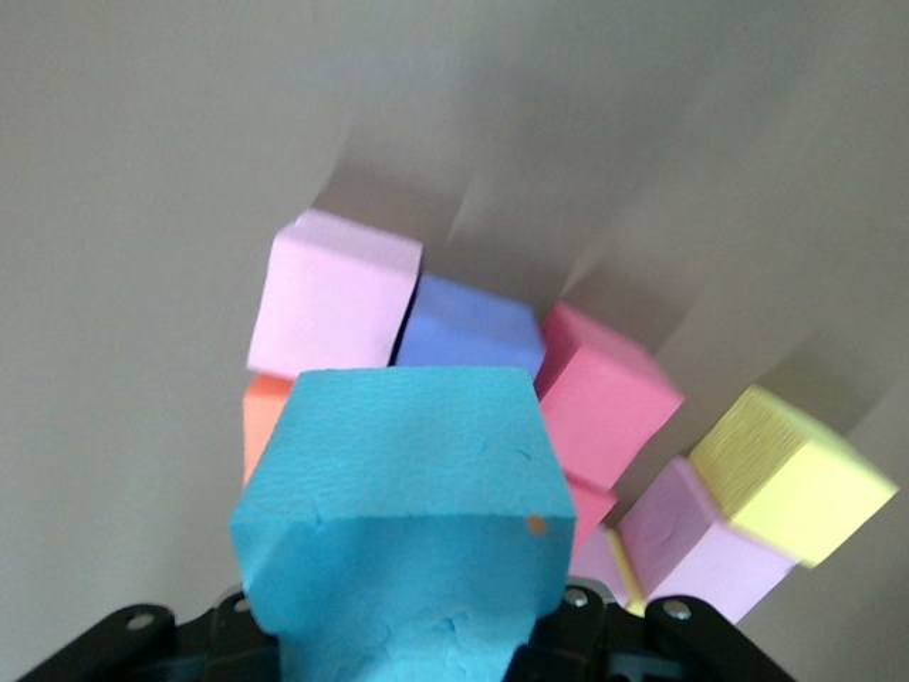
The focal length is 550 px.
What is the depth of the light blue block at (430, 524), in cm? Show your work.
Physical span ≈ 5.8 cm
Edges: (229, 524), (574, 524)
Span in pixels = 574 - 229 = 345 px
Distance from the camera = focal length * physical span / span in pixels = 550 * 5.8 / 345 = 9.2 cm
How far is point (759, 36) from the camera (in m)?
0.244
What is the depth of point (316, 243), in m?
0.225
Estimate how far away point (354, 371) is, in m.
0.139
